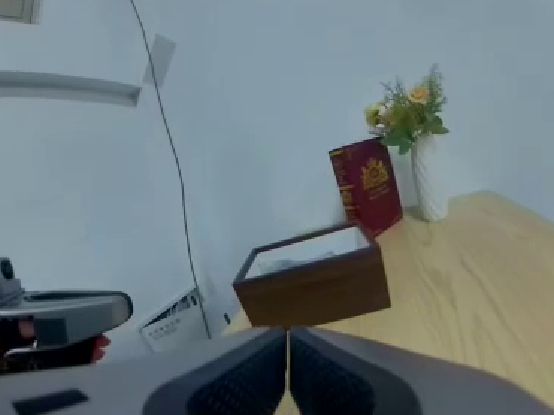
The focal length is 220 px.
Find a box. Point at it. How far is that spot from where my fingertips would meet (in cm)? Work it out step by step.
Where the fingertips would meet: pixel (269, 322), depth ≈ 10.7 cm
Box: pixel (312, 278), depth ≈ 28.2 cm
Ahead = object depth - fingertip depth = 28.2 - 10.7 = 17.5 cm
Right of the fingertips ≈ 4.4 cm
Down from the fingertips ≈ 2.6 cm
Distance = √(ahead² + right² + down²) = √(17.5² + 4.4² + 2.6²) = 18.2 cm
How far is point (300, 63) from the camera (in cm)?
61.8
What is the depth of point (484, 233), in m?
0.342
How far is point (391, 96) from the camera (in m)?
0.410
